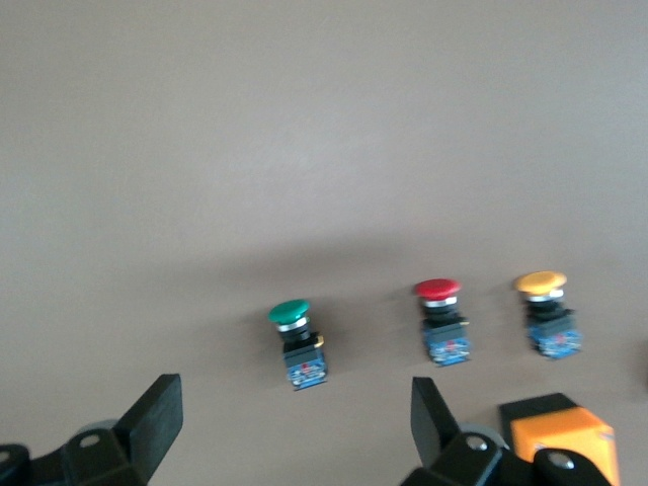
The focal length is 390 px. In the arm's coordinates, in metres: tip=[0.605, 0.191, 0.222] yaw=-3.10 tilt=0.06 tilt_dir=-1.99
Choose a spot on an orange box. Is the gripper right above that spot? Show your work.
Orange box: at (562, 436)
Going straight down, the gripper lands at: (307, 290)
Gap right in the image ≈ 0.227 m
Gap up in the image ≈ -0.127 m
Image right, in the arm's axes = (cos(yaw), sin(yaw)) = (cos(-3.10), sin(-3.10)) = (-0.999, -0.042)
Image up, in the arm's axes = (-sin(yaw), cos(yaw)) = (0.042, -0.999)
Move = gap right × image right + gap up × image up = 0.227 × (-0.999, -0.042) + (-0.127) × (0.042, -0.999) = (-0.232, 0.117) m
New position = tip + move = (0.605, 0.191) + (-0.232, 0.117) = (0.373, 0.308) m
Length of the move = √((-0.232)² + 0.117²) = 0.260 m
Lined up (within 0.02 m)? 0.260 ≥ 0.02, so no
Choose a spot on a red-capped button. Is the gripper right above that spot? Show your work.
Red-capped button: at (439, 319)
Going straight down, the gripper lands at: (307, 290)
Gap right in the image ≈ 0.126 m
Gap up in the image ≈ -0.026 m
Image right, in the arm's axes = (cos(yaw), sin(yaw)) = (cos(-3.10), sin(-3.10)) = (-0.999, -0.042)
Image up, in the arm's axes = (-sin(yaw), cos(yaw)) = (0.042, -0.999)
Move = gap right × image right + gap up × image up = 0.126 × (-0.999, -0.042) + (-0.026) × (0.042, -0.999) = (-0.127, 0.021) m
New position = tip + move = (0.605, 0.191) + (-0.127, 0.021) = (0.478, 0.212) m
Length of the move = √((-0.127)² + 0.021²) = 0.129 m
Lined up (within 0.02 m)? 0.129 ≥ 0.02, so no
